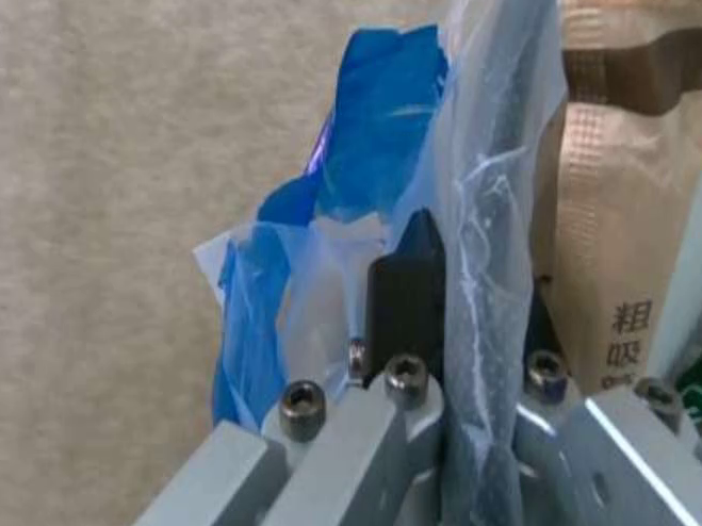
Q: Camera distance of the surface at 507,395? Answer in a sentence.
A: The depth is 0.104 meters.
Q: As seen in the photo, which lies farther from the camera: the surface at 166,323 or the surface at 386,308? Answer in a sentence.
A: The surface at 166,323 lies farther out.
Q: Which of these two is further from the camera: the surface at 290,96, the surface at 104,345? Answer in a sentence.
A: I think the surface at 290,96.
